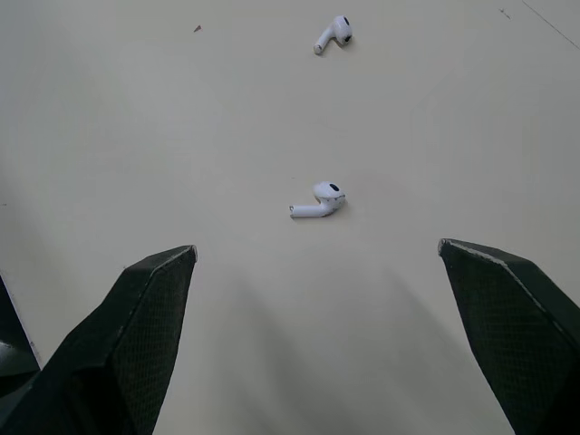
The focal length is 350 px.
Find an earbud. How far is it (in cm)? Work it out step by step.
Position in the image: (339, 31)
Edge pixels: (325, 31), (342, 44)
Apparent size = sqrt((342 - 325)**2 + (44 - 31)**2) = 21 px
Actual size ~ 1.5 cm
Depth = focal length * actual size / apparent size = 350 * 1.5 / 21 = 25.0 cm
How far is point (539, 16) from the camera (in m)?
0.269
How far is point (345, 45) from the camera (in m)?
0.240
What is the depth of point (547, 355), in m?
0.061
